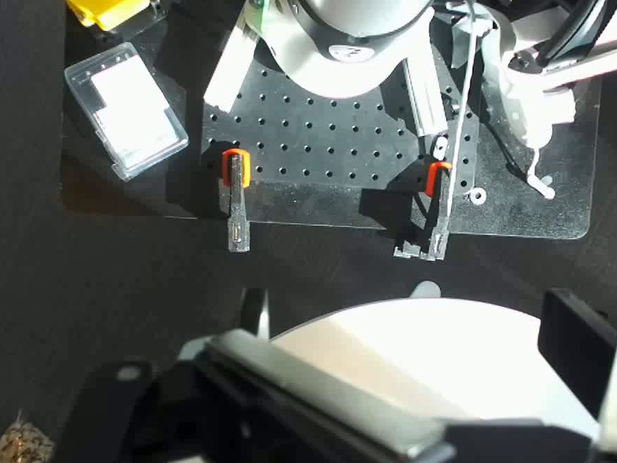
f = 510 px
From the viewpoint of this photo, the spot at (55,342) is 1.439 m away.
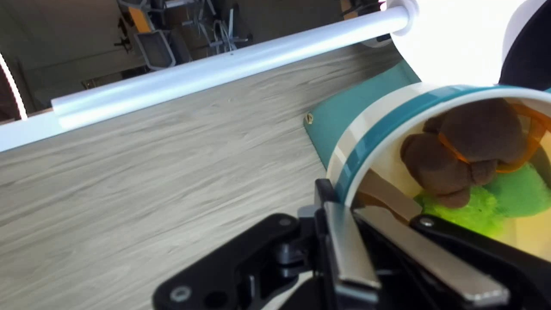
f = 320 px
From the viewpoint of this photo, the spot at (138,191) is 1.178 m away.
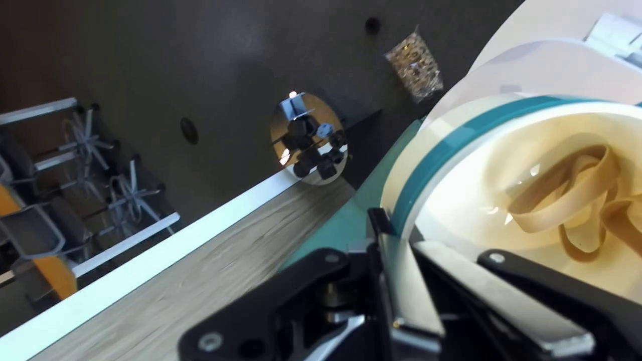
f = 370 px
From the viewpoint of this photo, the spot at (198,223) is 1.575 m away.
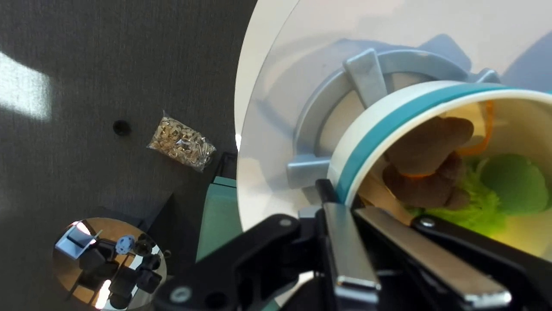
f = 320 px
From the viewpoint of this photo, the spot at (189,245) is 1.655 m away.
